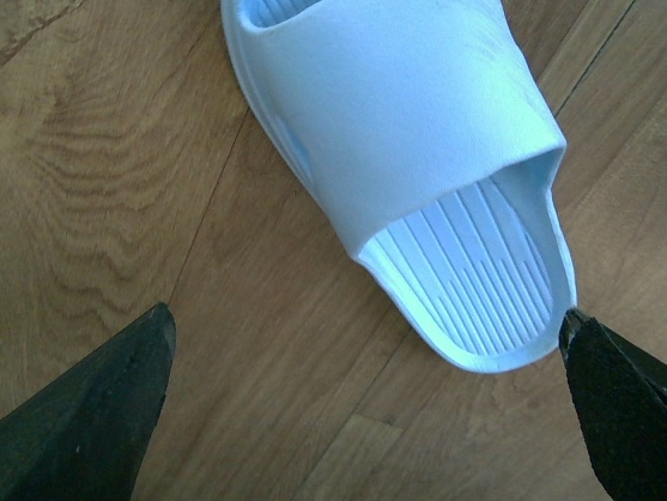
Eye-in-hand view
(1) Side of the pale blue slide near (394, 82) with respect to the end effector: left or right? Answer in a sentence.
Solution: To grasp the pale blue slide near (394, 82), the jaws have to slide right.
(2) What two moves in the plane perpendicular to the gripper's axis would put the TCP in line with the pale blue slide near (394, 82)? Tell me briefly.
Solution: Go 1.4 cm to the right and 3.3 cm up.
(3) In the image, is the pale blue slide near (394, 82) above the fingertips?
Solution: Yes.
